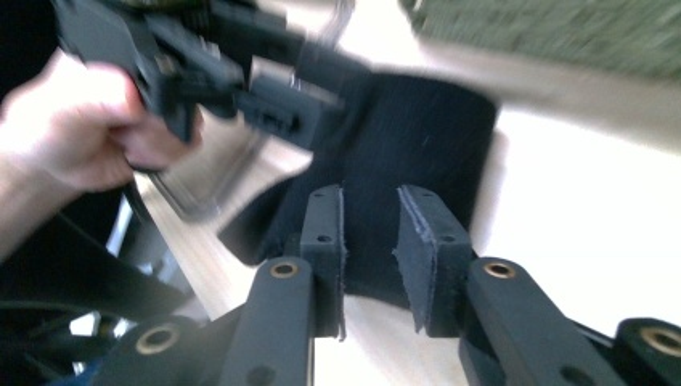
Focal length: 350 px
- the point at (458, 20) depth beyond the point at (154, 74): 4.0 cm
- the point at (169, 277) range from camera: 131.5 cm
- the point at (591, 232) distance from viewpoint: 11.7 cm
